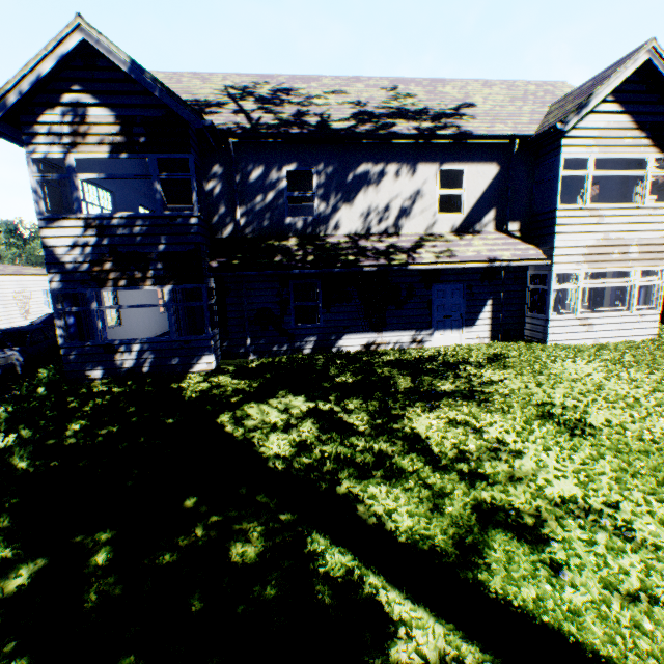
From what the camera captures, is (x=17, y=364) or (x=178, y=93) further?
(x=178, y=93)

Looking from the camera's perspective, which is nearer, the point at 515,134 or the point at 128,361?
the point at 128,361

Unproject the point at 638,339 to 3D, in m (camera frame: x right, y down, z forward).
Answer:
(10.64, 0.27, 11.52)

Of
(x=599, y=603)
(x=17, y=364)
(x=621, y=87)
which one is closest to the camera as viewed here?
(x=599, y=603)

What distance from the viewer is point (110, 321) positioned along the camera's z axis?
26.8 meters

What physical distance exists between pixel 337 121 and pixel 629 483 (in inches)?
459

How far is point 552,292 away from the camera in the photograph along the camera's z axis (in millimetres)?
11133

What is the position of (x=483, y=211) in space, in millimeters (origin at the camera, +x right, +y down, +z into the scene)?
(5190, -4127, 11336)

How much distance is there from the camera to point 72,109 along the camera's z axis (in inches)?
336

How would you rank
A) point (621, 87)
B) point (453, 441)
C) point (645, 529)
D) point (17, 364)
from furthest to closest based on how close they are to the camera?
point (17, 364)
point (621, 87)
point (453, 441)
point (645, 529)

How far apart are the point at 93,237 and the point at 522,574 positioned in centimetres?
1145

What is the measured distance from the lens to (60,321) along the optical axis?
9.38 meters

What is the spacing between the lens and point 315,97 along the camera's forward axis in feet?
41.3

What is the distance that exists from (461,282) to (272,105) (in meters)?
9.11

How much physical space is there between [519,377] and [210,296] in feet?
31.1

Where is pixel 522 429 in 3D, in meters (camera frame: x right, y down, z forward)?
(3.67, 1.87, 6.41)

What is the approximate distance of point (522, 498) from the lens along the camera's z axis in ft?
15.6

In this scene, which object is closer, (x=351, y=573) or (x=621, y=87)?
(x=351, y=573)

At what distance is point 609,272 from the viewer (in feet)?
44.1

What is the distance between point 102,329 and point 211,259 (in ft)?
12.1

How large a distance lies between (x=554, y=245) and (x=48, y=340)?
1881cm

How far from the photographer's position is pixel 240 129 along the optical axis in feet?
32.9

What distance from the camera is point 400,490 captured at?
16.0 ft
